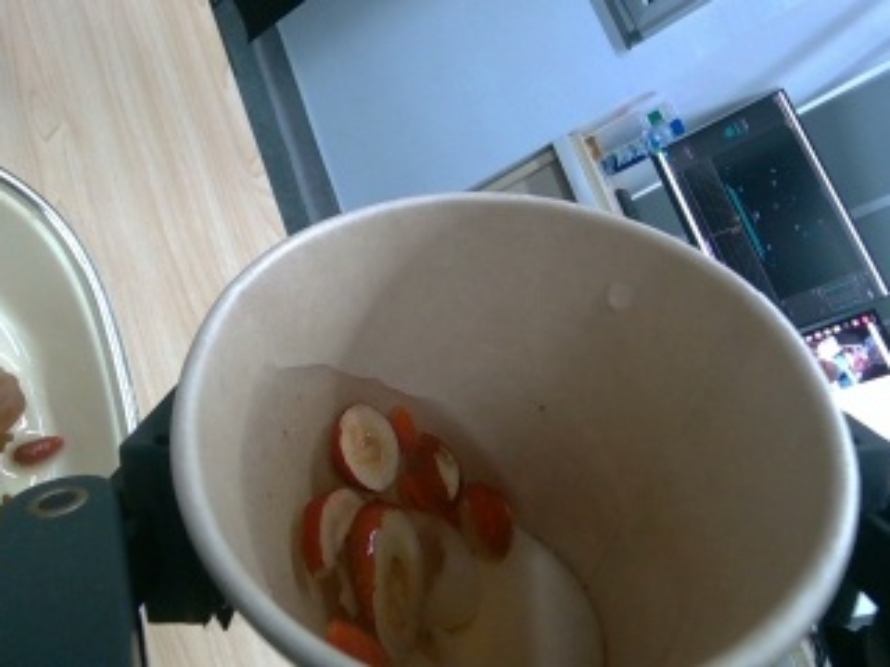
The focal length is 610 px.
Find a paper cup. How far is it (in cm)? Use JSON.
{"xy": [616, 346], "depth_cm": 10.0}
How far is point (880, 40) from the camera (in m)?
1.49
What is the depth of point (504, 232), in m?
0.10
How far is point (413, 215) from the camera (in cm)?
9.6
